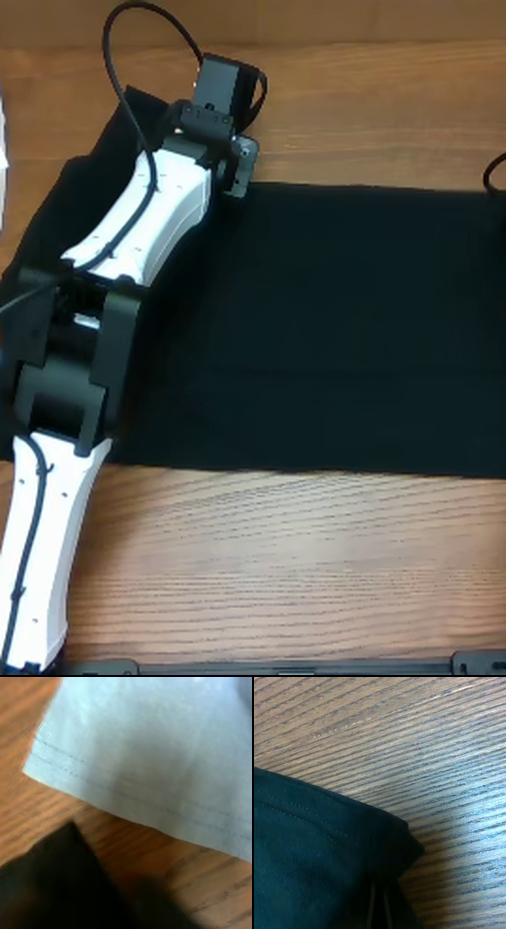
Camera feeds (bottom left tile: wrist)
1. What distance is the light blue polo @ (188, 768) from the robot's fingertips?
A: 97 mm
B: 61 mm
B
